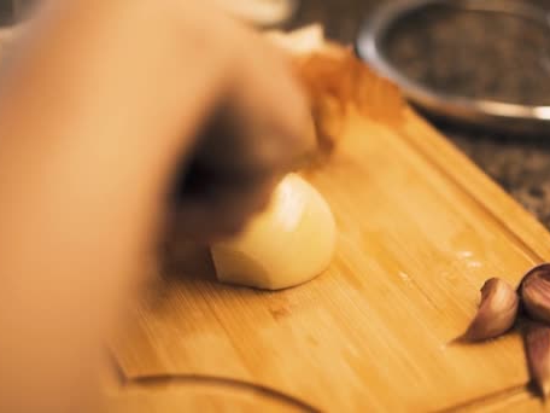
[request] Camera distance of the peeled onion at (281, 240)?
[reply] about 53 cm
